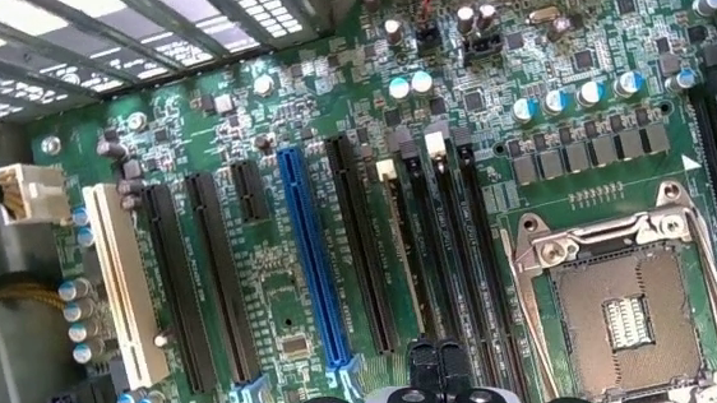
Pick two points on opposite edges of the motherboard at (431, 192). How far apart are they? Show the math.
Physical size ≈ 26.9 cm
Opposite edges: (69, 192), (713, 192)
Size in the image = 713 - 69 = 644 px
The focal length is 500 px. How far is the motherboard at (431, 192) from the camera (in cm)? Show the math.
Depth = focal length · physical size / size in the image = 500 · 26.9 / 644 = 20.9 cm
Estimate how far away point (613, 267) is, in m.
0.197
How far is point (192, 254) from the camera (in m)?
0.215
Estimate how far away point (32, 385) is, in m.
0.201
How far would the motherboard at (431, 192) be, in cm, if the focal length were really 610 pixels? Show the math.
Depth = focal length · physical size / size in the image = 610 · 26.9 / 644 = 25.5 cm
